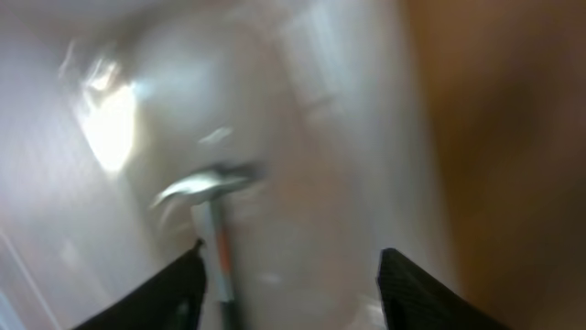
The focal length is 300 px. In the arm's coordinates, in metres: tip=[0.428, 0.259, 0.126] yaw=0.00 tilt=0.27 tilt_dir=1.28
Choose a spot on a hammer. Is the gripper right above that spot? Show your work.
Hammer: pixel (218, 179)
Where the gripper would land: (276, 179)
Offset right in the image ≈ -0.044 m
Offset up in the image ≈ 0.000 m
Image right, in the arm's axes = (cos(yaw), sin(yaw)) = (cos(0.00), sin(0.00)) = (1.000, 0.000)
Image up, in the arm's axes = (-sin(yaw), cos(yaw)) = (0.000, 1.000)
Move = offset right * image right + offset up * image up = -0.044 * (1.000, 0.000) + 0.000 * (0.000, 1.000) = (-0.044, 0.000) m
Goal = tip + move = (0.428, 0.259) + (-0.044, 0.000) = (0.384, 0.259) m
Length of the move = sqrt((-0.044)^2 + 0.000^2) = 0.044 m
Lined up (within 0.02 m)? 0.044 >= 0.02, so no
